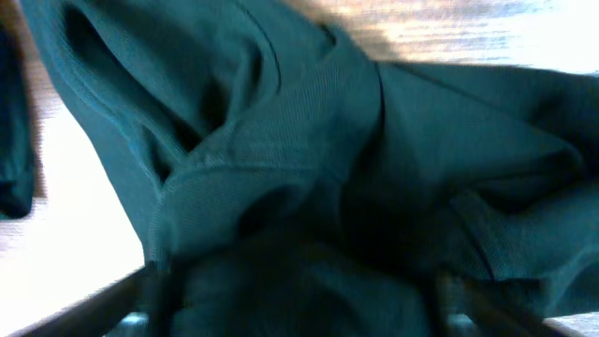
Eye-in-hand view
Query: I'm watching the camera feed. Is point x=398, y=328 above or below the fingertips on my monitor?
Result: below
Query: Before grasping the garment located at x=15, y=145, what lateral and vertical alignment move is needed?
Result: 5.8 inches to the left, 0.6 inches up
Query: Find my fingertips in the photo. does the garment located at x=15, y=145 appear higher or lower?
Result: higher
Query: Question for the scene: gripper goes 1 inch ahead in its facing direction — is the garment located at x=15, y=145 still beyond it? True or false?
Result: true
